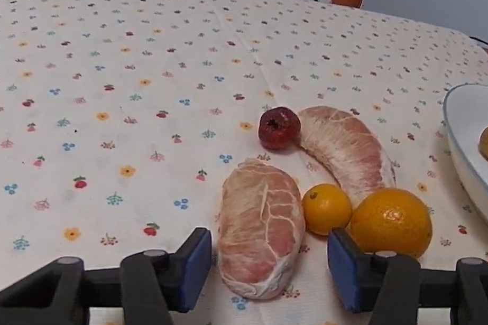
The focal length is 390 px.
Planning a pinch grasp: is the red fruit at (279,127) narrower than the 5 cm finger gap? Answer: Yes.
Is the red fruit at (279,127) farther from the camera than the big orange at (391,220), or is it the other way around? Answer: The red fruit, by depth.
